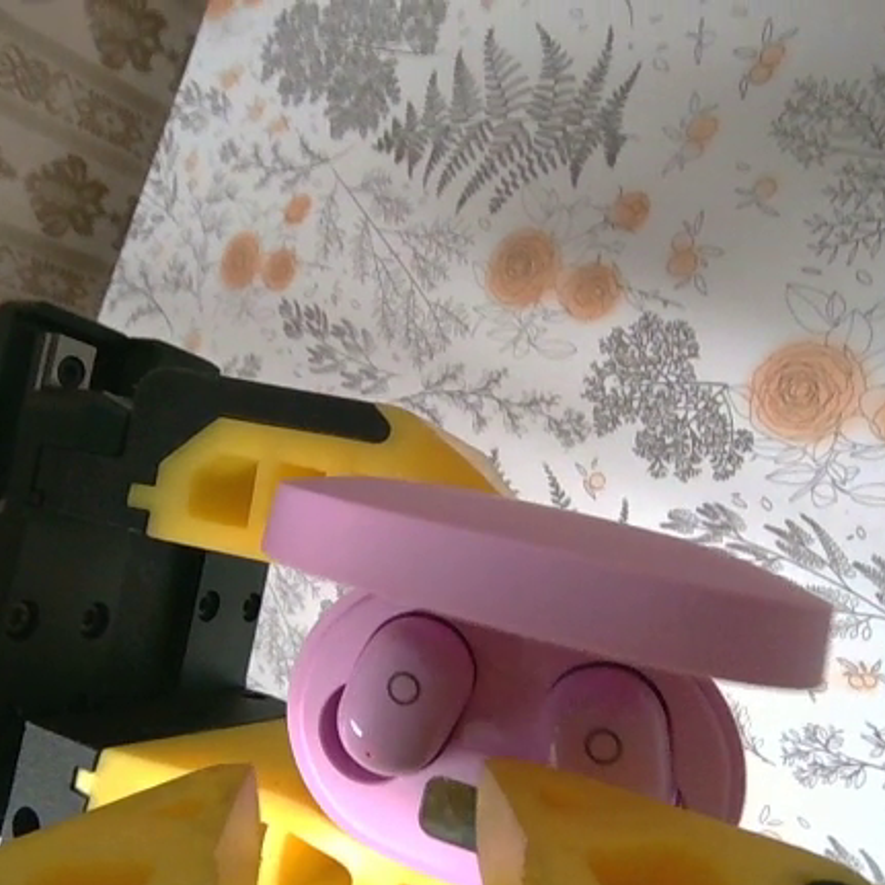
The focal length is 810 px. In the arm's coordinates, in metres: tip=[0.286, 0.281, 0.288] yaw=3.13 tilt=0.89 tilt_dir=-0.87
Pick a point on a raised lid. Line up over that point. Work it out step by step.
Raised lid: at (547, 580)
Spot straight below the gripper: (415, 786)
Gap right in the picture ≈ 0.031 m
Gap up in the picture ≈ 0.022 m
Picture right, in the arm's axes = (cos(yaw), sin(yaw)) = (cos(3.13), sin(3.13)) = (-1.000, 0.012)
Picture up, in the arm's axes = (-sin(yaw), cos(yaw)) = (-0.012, -1.000)
Move = gap right · picture right + gap up · picture up = 0.031 · (-1.000, 0.012) + 0.022 · (-0.012, -1.000) = (-0.031, -0.022) m
Target = tip + move = (0.286, 0.281) + (-0.031, -0.022) = (0.255, 0.259) m
Distance to move = √((-0.031)² + (-0.022)²) = 0.038 m
Lined up before moving (within 0.02 m)? 0.038 ≥ 0.02, so no
